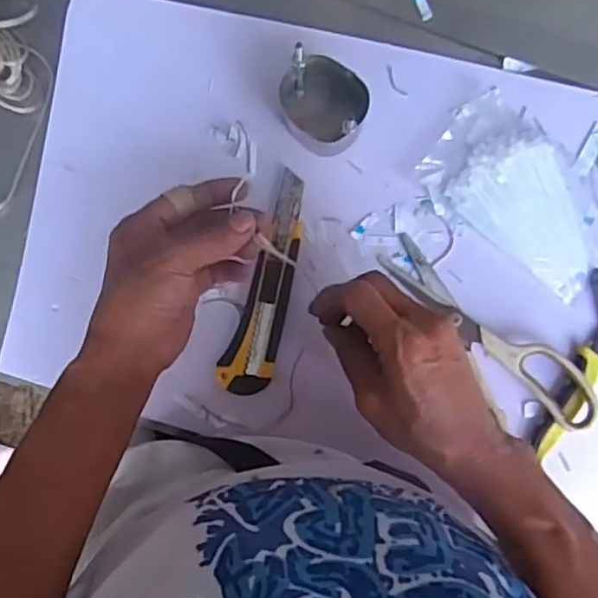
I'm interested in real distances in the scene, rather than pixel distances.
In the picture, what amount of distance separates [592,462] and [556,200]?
0.198m

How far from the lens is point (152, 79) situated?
514 mm

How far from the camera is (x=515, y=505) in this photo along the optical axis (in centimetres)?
36.0

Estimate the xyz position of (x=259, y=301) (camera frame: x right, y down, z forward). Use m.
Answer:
(-0.031, 0.002, 0.498)

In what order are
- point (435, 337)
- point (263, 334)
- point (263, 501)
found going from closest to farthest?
point (263, 501) → point (435, 337) → point (263, 334)

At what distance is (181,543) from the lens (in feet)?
1.046

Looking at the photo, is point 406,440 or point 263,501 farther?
point 406,440

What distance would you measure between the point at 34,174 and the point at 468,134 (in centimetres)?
34.2

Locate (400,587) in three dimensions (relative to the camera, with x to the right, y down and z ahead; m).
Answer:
(0.046, 0.131, 0.295)

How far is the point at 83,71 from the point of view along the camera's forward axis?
515 mm

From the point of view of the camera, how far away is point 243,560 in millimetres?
291

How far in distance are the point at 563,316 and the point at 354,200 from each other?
180mm

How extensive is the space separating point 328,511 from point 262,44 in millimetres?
349

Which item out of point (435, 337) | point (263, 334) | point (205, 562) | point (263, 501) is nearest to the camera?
point (205, 562)

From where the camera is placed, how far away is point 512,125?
0.504 metres

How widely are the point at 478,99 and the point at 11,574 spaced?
0.448m

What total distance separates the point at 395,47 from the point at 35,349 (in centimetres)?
36.8

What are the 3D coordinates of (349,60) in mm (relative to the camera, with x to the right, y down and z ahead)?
(38, -181, 508)

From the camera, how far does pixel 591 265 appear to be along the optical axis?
19.93 inches

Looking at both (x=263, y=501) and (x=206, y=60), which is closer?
(x=263, y=501)

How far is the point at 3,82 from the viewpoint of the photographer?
514 mm

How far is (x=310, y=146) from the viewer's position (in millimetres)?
511

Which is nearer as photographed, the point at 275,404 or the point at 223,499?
the point at 223,499
